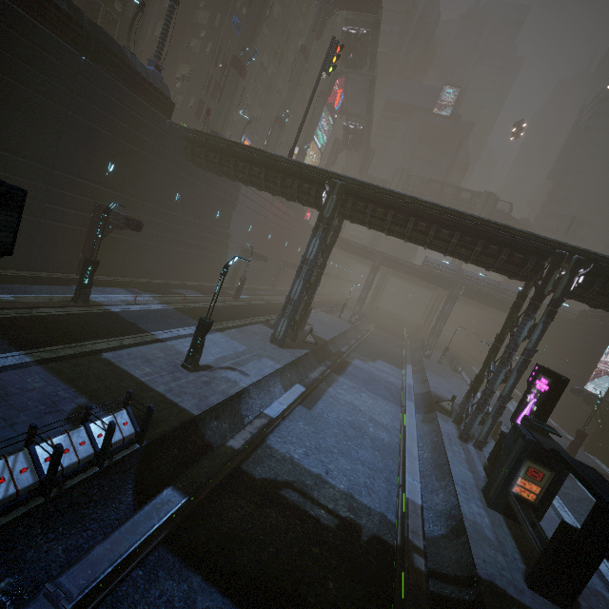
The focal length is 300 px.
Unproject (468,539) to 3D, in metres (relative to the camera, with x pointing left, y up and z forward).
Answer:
(-5.55, -7.93, 10.29)

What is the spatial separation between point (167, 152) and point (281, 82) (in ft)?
118

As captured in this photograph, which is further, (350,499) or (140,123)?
(140,123)

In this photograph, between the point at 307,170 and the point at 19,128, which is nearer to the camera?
the point at 19,128

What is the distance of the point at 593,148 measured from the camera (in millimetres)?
63719

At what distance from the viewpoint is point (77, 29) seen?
50.8ft

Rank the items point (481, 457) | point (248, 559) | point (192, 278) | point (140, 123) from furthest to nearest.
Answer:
point (192, 278)
point (140, 123)
point (481, 457)
point (248, 559)

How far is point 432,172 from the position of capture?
6956 centimetres

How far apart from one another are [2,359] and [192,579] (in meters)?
9.05

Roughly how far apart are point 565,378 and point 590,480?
5499 millimetres

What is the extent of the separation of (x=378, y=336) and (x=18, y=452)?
4740 centimetres

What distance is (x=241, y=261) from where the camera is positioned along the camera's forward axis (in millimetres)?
36219

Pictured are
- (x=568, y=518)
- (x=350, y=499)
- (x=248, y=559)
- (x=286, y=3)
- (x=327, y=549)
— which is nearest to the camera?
(x=248, y=559)

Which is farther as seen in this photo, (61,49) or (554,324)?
(554,324)

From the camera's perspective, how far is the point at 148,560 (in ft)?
23.2

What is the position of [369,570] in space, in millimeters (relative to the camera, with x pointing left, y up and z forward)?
(-1927, -7861, 9000)

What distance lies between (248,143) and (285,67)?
13.6 meters

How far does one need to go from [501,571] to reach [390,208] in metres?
17.0

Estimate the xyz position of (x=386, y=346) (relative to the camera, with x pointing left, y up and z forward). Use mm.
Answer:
(-11936, -6140, 44156)

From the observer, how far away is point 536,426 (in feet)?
44.0

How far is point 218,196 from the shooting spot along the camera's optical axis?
29156 millimetres

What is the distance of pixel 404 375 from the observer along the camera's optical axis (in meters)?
31.6

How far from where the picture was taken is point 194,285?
2969 centimetres
